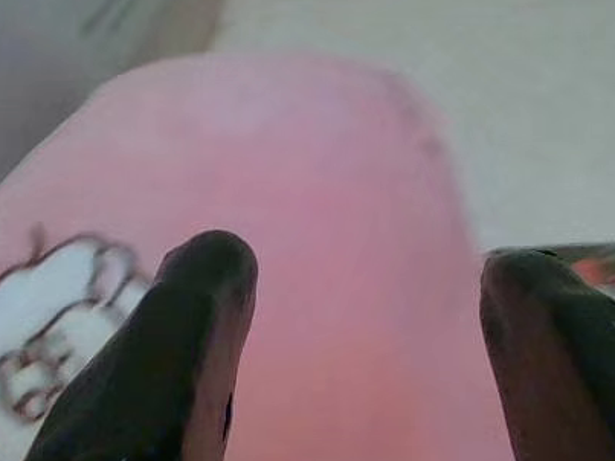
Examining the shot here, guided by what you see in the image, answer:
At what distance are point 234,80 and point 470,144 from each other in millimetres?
260

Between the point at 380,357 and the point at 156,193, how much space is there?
108 millimetres

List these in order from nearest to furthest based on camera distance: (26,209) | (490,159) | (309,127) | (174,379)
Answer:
(174,379), (26,209), (309,127), (490,159)

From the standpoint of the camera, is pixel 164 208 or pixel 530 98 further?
pixel 530 98

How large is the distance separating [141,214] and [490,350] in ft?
0.529

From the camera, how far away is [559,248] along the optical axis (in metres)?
0.395

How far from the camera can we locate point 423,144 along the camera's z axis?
33.2 centimetres

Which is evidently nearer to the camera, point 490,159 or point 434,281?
point 434,281

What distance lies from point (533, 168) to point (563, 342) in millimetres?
441

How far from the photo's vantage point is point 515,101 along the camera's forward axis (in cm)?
58.0

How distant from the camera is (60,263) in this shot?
21.7 centimetres

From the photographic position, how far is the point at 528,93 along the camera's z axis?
0.591 meters

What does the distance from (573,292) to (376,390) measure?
0.121 metres

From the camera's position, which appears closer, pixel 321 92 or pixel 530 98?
pixel 321 92

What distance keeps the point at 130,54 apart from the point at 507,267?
0.531 meters

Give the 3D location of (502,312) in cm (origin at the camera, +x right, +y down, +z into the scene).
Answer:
(3.0, 1.3, 9.6)

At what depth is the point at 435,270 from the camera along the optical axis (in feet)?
0.805

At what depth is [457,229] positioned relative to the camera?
0.277 meters

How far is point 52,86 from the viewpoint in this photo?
1.344 ft

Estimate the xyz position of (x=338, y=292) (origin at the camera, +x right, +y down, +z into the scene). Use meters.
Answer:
(0.011, 0.021, 0.215)

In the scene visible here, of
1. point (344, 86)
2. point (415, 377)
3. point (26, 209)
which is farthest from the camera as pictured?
point (344, 86)

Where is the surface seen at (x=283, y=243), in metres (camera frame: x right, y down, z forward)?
(-0.009, 0.005, 0.227)

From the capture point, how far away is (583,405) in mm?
67
